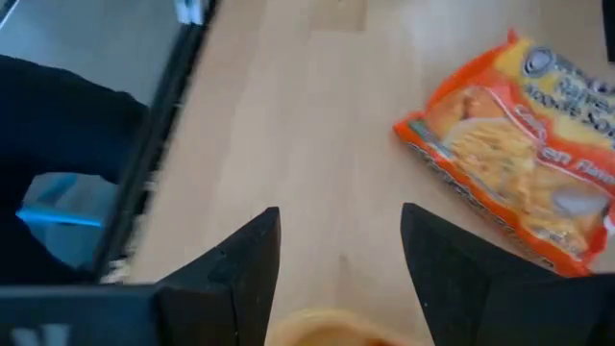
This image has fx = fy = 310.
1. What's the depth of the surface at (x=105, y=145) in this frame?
245 mm
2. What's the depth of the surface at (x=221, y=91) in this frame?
256 mm
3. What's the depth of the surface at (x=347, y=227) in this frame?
203 mm
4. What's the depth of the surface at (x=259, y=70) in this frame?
260 mm
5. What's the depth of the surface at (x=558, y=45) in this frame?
236 mm
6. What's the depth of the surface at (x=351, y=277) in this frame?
192 mm
